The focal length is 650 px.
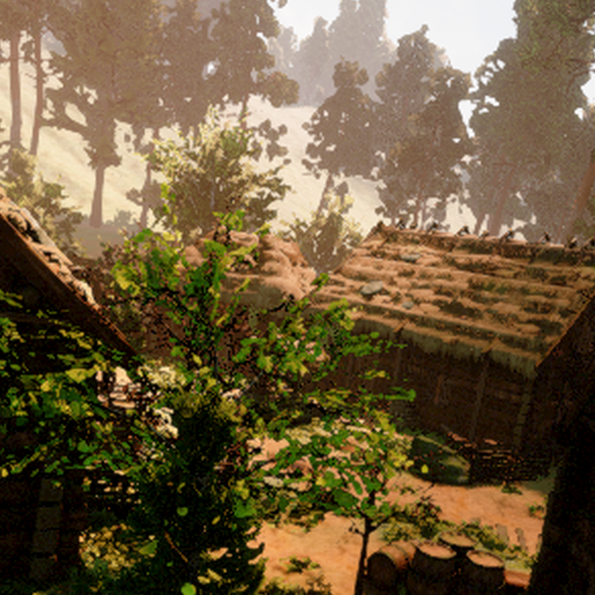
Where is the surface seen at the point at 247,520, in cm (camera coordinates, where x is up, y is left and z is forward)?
(-251, 52, 716)

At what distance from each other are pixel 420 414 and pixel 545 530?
51.9 feet

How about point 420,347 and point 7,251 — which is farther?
point 420,347

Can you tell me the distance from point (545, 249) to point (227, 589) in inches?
848

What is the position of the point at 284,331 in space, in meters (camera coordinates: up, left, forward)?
(-0.48, 0.11, 8.49)

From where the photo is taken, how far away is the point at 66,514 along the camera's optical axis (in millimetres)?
9493

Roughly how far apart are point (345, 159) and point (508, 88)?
18630mm

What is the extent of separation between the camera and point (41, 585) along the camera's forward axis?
928cm

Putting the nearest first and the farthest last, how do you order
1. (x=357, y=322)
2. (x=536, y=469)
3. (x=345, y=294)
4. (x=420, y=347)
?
1. (x=536, y=469)
2. (x=420, y=347)
3. (x=357, y=322)
4. (x=345, y=294)

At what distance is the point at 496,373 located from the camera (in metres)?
22.0

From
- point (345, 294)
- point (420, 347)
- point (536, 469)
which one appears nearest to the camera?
point (536, 469)

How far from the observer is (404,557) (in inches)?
405

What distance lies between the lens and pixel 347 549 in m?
12.1

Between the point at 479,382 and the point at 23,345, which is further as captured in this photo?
the point at 479,382

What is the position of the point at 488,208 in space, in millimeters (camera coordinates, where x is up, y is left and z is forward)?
(9749, -22007, 73193)

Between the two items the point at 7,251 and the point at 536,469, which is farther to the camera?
the point at 536,469

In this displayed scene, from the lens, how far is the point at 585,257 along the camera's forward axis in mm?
23682

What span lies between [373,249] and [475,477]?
15.0m

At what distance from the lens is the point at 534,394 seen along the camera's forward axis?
2081 cm

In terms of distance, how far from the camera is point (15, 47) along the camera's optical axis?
243 ft

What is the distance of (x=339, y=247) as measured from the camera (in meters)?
55.5

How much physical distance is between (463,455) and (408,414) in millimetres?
4437

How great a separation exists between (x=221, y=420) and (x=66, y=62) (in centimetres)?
6750
